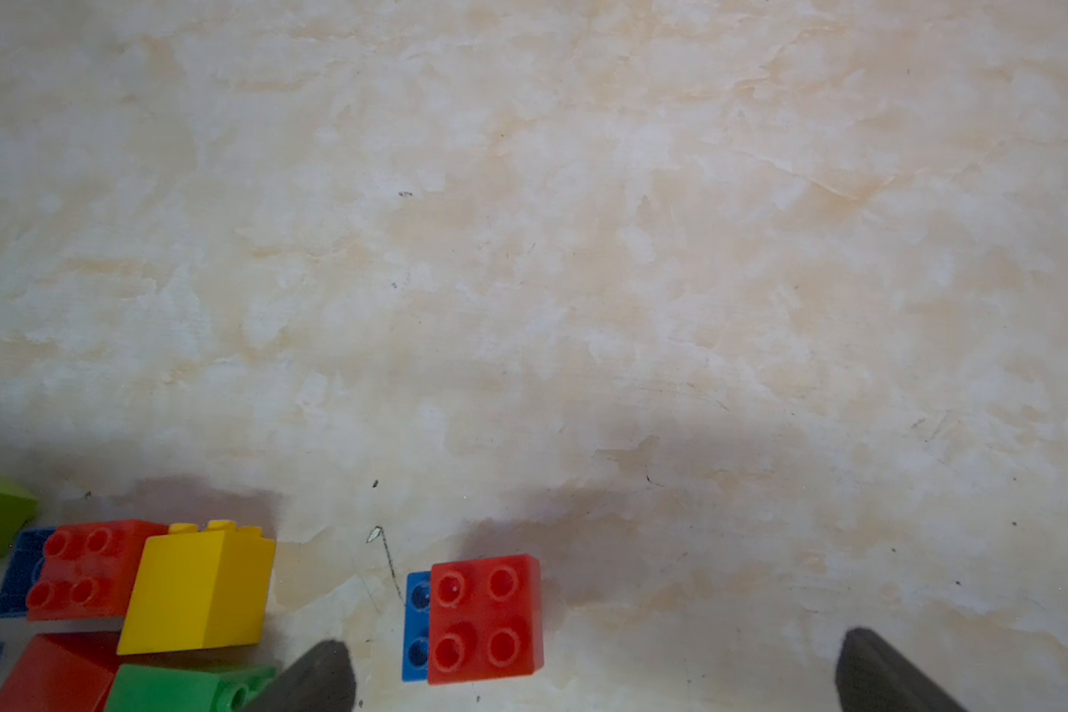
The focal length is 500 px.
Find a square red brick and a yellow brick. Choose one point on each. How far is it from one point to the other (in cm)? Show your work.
Square red brick: pixel (487, 619), depth ~ 15.4 cm
Yellow brick: pixel (198, 596), depth ~ 18.7 cm
Difference across the image ~ 11.4 cm
Depth difference = 18.7 - 15.4 = 3.3 cm
Total distance = sqrt(difference across the image**2 + depth difference**2) = sqrt(11.4**2 + 3.3**2) = 11.9 cm
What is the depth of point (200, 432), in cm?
24.7
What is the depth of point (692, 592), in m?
0.205
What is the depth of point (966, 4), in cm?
32.4
